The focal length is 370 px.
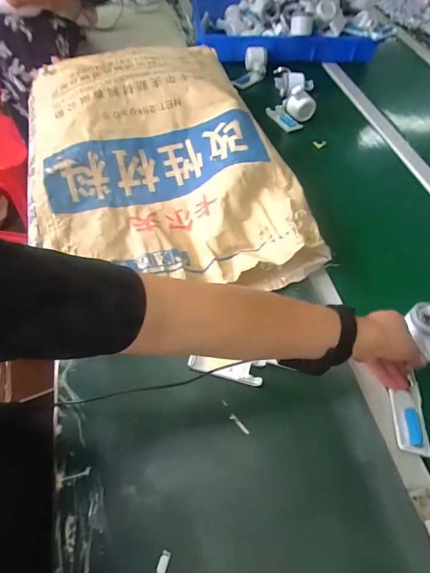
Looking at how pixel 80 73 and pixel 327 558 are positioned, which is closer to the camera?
pixel 327 558

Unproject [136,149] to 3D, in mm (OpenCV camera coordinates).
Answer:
(-160, -280, 755)

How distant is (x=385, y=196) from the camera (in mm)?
1082

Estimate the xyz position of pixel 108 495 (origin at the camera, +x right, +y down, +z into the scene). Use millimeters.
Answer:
(-125, 246, 441)

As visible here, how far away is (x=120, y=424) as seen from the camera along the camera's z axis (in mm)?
484

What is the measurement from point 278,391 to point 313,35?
3.693 ft

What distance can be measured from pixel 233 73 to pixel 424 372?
55.65 inches

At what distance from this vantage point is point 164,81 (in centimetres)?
82.4

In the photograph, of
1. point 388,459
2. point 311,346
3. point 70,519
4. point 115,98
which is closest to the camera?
point 311,346

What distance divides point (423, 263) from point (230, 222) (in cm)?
90.8

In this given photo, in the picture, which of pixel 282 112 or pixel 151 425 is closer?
pixel 151 425

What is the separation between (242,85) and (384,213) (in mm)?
594

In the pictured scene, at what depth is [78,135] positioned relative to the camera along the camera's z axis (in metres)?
0.755

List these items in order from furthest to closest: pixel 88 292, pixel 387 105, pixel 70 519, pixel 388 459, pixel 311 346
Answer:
pixel 387 105
pixel 388 459
pixel 70 519
pixel 311 346
pixel 88 292

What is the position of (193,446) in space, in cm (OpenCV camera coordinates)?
(-2.7, 20.6, 48.1)

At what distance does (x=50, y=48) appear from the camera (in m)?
1.109

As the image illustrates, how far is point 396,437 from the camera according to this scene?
0.465 m

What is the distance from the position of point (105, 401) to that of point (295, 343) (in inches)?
10.92

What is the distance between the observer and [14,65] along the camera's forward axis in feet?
3.735

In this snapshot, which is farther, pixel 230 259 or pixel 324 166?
pixel 324 166

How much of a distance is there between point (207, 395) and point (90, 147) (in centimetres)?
52.5

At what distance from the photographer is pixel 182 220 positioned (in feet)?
2.280

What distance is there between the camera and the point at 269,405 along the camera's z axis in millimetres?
524
